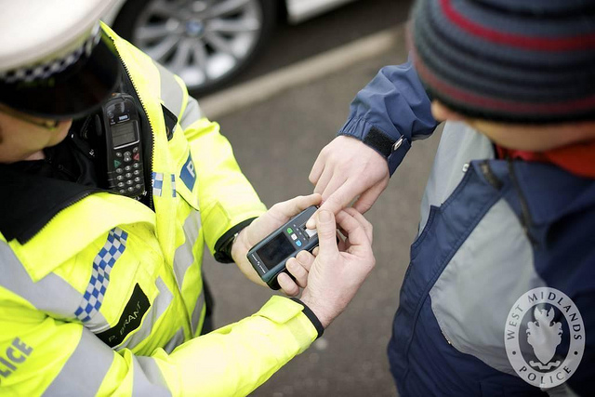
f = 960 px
The distance from the camera to the handheld police radio at (123, 146) is 110 centimeters.
